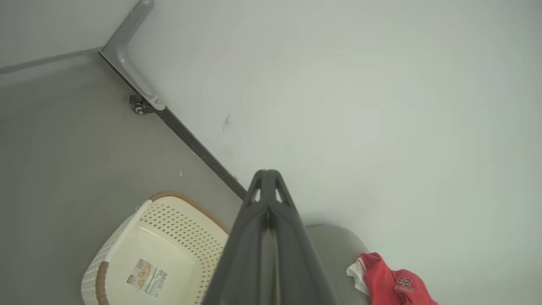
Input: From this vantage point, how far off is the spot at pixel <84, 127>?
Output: about 17.8 inches
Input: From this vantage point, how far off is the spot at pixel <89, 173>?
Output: about 16.7 inches
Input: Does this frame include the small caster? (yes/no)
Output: yes
